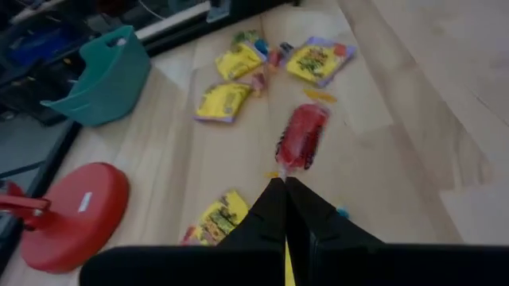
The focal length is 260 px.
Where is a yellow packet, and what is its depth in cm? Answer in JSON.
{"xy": [223, 98], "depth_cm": 37.2}
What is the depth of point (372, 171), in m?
0.242
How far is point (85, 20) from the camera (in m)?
3.073
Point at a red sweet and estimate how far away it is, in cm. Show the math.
Location: (296, 148)
Endpoints: (285, 131), (318, 142)
Span in pixels = √((318 − 285)² + (142 − 131)²) = 35 px
Real span ≈ 1.5 cm
Depth = focal length × real span ÷ span in pixels = 260 × 1.5 ÷ 35 = 11.1 cm
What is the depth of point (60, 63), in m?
2.089
